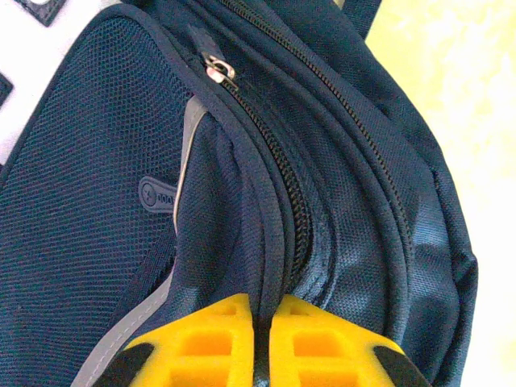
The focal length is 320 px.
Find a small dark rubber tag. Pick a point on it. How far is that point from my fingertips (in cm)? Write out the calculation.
Where the fingertips would meet: at (261, 292), depth: about 9.5 cm
Small dark rubber tag: at (157, 193), depth: about 12.8 cm
Forward = object depth - fingertip depth = 12.8 - 9.5 = 3.3 cm
Right of the fingertips: about -4.2 cm
Down from the fingertips: about -3.0 cm
Straight-line distance = sqrt(forward^2 + right^2 + down^2) = sqrt(3.3^2 + (-4.2)^2 + (-3.0)^2) = 6.1 cm
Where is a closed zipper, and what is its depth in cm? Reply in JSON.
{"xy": [298, 210], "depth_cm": 8.6}
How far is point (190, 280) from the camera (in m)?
0.110
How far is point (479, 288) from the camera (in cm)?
20.2
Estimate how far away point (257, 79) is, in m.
0.120
